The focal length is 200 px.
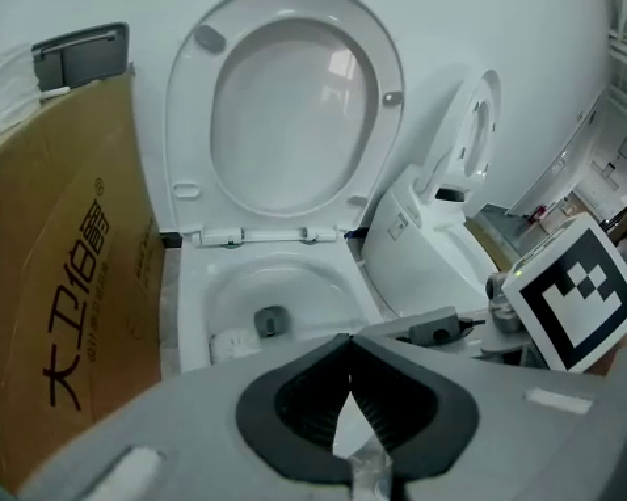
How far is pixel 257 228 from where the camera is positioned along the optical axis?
1.238 ft

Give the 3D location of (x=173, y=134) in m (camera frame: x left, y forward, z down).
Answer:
(0.179, 0.204, -0.140)

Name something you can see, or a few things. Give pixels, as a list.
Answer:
- pale brush handle [353, 432]

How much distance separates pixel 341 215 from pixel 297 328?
304mm

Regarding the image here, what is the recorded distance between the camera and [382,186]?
80.5cm

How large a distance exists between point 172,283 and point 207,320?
49.6cm

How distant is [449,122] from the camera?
17.93 inches

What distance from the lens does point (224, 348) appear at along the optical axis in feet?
0.916

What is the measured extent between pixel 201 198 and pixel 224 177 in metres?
0.049

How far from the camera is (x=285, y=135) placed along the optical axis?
0.874ft

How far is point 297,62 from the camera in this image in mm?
193

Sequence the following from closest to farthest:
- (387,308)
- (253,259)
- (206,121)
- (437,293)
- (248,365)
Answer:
(248,365) → (206,121) → (253,259) → (437,293) → (387,308)

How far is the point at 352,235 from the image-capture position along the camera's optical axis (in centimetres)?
103.2

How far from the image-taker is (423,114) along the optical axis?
1.849 feet

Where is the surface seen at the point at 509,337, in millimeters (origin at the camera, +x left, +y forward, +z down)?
(-101, 70, 49)

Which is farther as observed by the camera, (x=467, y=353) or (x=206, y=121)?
(x=206, y=121)

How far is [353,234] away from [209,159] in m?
0.865

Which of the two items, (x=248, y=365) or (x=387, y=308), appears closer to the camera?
(x=248, y=365)
